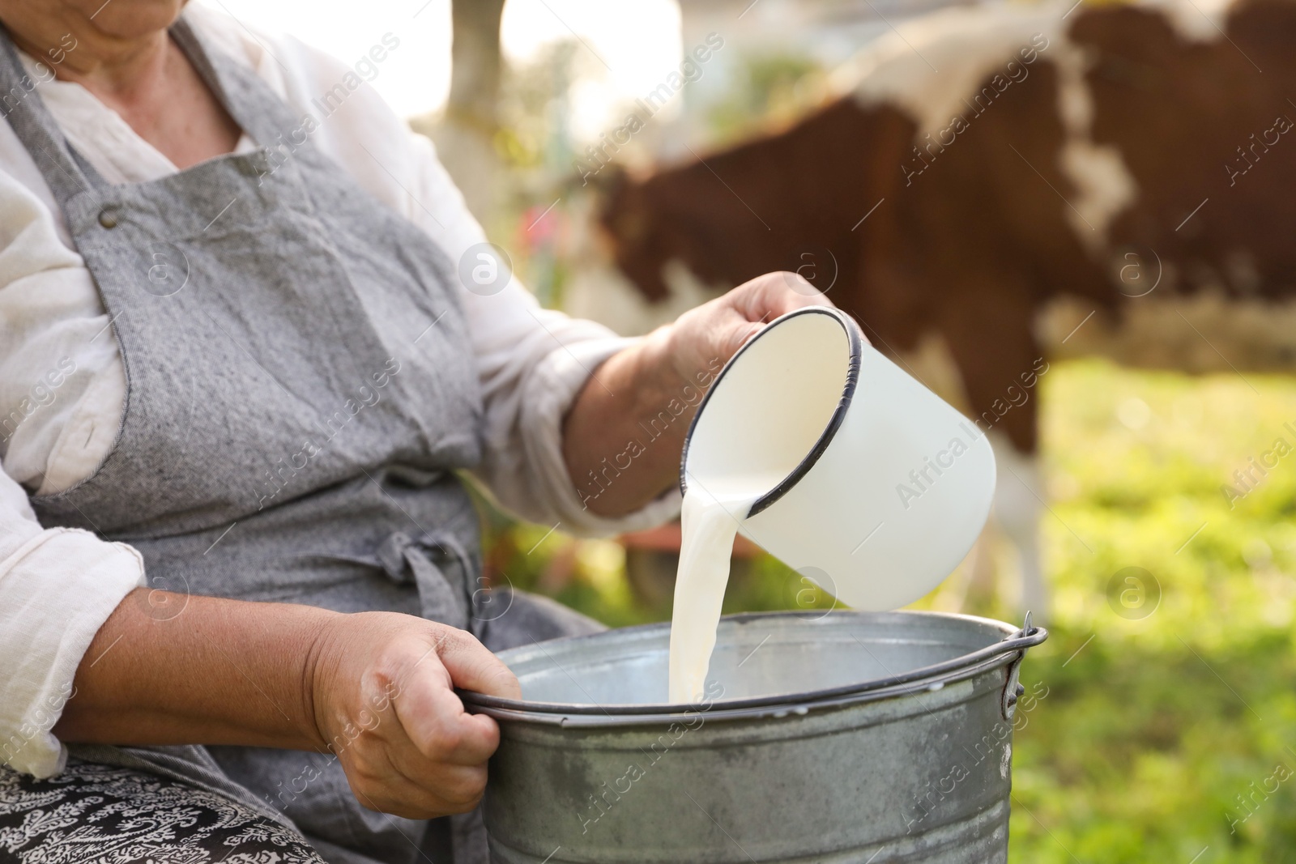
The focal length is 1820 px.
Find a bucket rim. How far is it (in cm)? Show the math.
Pixel: (769, 704)
Opposite edges: (473, 708), (1043, 636)
Apparent size = √((1043 - 473)² + (708 - 636)²) = 575 px
Physical size ≈ 31.0 cm
Depth = focal length × physical size / apparent size = 1820 × 31.0 / 575 = 98.1 cm
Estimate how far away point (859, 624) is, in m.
1.20
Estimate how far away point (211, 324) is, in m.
1.22
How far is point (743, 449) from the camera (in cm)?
121.4
